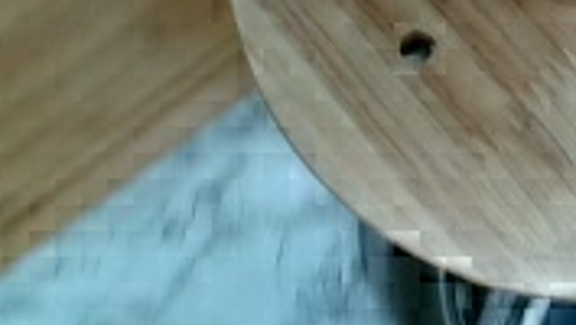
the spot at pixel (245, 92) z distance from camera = 44.4 centimeters
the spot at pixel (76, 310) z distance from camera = 46.5 centimeters
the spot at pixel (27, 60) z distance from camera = 44.2 centimeters
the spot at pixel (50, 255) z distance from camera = 46.4 centimeters
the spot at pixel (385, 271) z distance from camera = 46.5 centimeters
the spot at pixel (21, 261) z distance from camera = 46.4 centimeters
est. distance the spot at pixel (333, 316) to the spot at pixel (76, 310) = 11.4 centimeters
